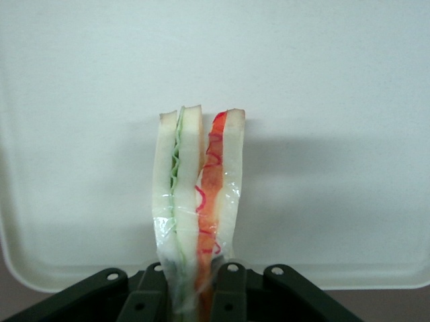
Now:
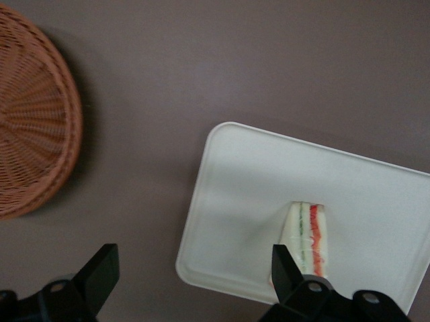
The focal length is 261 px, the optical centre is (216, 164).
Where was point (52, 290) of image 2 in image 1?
on the gripper
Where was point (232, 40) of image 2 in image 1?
out of view
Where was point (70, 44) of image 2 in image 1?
out of view
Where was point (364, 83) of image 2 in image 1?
out of view
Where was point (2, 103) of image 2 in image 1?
out of view
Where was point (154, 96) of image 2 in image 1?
out of view
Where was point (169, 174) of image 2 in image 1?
out of view
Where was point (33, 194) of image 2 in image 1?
out of view
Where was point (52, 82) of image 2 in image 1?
out of view
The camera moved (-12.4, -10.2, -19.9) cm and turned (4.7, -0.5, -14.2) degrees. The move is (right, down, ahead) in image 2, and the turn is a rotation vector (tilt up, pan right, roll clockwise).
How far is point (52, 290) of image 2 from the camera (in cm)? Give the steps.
Same point in image 1: it moves with the camera, so can't triangulate
Depth by eye ≈ 10.1 cm
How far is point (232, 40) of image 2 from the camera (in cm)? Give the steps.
Same point in image 1: out of view, so can't triangulate
Depth by eye ≈ 36.2 cm
